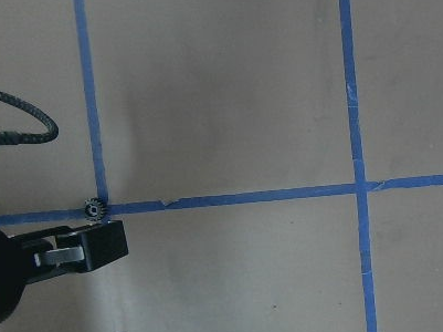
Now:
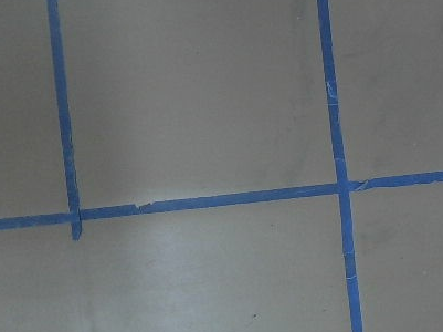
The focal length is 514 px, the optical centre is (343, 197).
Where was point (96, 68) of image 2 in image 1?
[122, 67]
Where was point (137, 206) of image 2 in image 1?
[163, 202]
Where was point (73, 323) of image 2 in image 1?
[104, 311]
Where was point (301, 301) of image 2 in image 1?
[318, 294]
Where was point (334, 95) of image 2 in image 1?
[354, 97]
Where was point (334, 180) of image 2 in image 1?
[352, 180]
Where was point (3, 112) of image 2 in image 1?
[34, 110]
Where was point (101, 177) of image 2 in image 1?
[128, 174]
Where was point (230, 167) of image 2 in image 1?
[252, 166]
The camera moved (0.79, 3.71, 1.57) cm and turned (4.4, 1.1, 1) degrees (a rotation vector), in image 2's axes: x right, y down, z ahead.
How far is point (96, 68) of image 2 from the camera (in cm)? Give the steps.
In image 1: (122, 67)
Lens distortion: small
Without the rotation = (122, 67) rotated by (-4.4, -1.1, -1) degrees = (112, 111)
Shift in y = 111 - 68 = 43 px
Pixels from centre = 111 - 197 = -86 px
Depth = (focal length * move down - pixels from centre * move ahead) / shift = (514 * 3.71 - (-86) * 1.57) / 43 = (1906.94 - (-135.02)) / 43 = 2041.96 / 43 = 47.5 cm
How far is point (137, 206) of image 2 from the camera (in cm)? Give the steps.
In image 1: (163, 202)
Lens distortion: small
Without the rotation = (163, 202) rotated by (-4.4, -1.1, -1) degrees = (152, 245)
Shift in y = 245 - 206 = 39 px
Pixels from centre = 245 - 197 = 48 px
Depth = (focal length * move down - pixels from centre * move ahead) / shift = (514 * 3.71 - 48 * 1.57) / 39 = (1906.94 - 75.36) / 39 = 1831.58 / 39 = 47.0 cm
